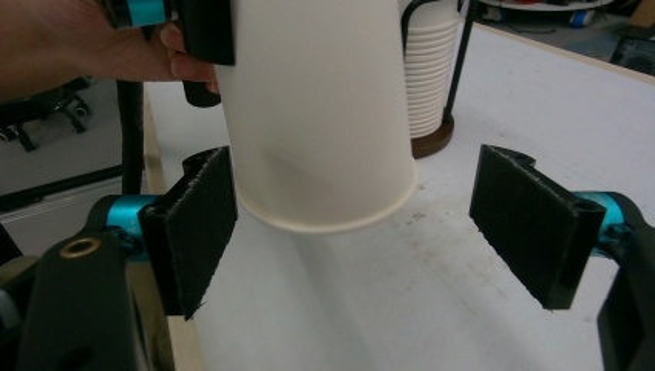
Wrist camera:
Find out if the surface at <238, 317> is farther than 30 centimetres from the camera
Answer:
nope
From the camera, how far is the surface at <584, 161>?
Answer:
27.7 centimetres
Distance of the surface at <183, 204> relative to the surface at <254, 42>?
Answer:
4.4 centimetres
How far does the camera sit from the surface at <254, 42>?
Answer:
8.4 centimetres
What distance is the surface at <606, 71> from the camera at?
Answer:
39.6 centimetres
